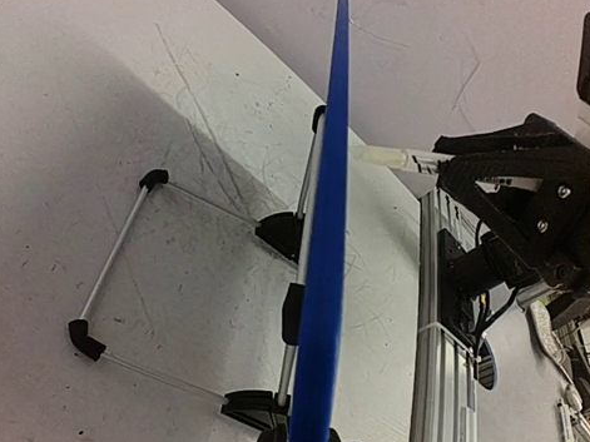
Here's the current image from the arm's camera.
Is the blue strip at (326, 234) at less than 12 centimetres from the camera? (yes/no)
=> yes
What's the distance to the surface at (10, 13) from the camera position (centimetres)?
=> 29.4 centimetres
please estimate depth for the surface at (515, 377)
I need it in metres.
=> 0.604 metres
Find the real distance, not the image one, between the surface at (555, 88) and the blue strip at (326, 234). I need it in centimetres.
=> 66.2 centimetres
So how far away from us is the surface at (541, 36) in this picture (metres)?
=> 0.524 metres
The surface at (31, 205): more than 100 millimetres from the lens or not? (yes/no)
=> yes
